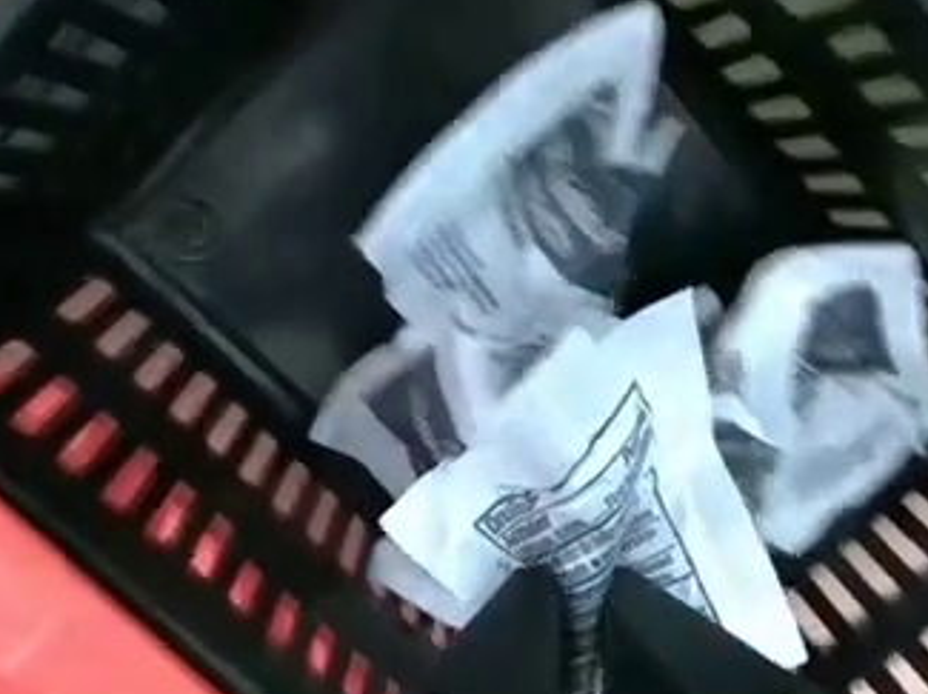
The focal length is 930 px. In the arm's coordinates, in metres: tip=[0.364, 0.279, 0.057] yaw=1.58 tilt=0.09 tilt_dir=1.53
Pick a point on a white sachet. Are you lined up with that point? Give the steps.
White sachet: pixel (606, 498)
Spot straight below the gripper: (518, 449)
Offset right in the picture: about 0.003 m
Offset up in the picture: about 0.014 m, after correcting for the viewing angle (in raw pixels, the point is below the landing spot)
Picture right, in the arm's axes = (cos(yaw), sin(yaw)) = (cos(1.58), sin(1.58)) = (-0.009, 1.000)
Picture up, in the arm's axes = (-sin(yaw), cos(yaw)) = (-1.000, -0.009)
Move = offset right * picture right + offset up * picture up = 0.003 * (-0.009, 1.000) + 0.014 * (-1.000, -0.009) = (-0.014, 0.003) m
Goal = tip + move = (0.364, 0.279) + (-0.014, 0.003) = (0.350, 0.282) m
Length of the move = sqrt((-0.014)^2 + 0.003^2) = 0.014 m
Lined up (within 0.02 m)? 0.014 < 0.02, so yes
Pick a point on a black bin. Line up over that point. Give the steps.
Black bin: pixel (78, 201)
Spot straight below the gripper: (518, 449)
Offset right in the picture: about -0.063 m
Offset up in the picture: about 0.043 m
Picture right, in the arm's axes = (cos(yaw), sin(yaw)) = (cos(1.58), sin(1.58)) = (-0.009, 1.000)
Picture up, in the arm's axes = (-sin(yaw), cos(yaw)) = (-1.000, -0.009)
Move = offset right * picture right + offset up * picture up = -0.063 * (-0.009, 1.000) + 0.043 * (-1.000, -0.009) = (-0.042, -0.063) m
Goal = tip + move = (0.364, 0.279) + (-0.042, -0.063) = (0.322, 0.216) m
Length of the move = sqrt((-0.042)^2 + (-0.063)^2) = 0.076 m
Already lined up (within 0.02 m)? 0.076 >= 0.02, so no
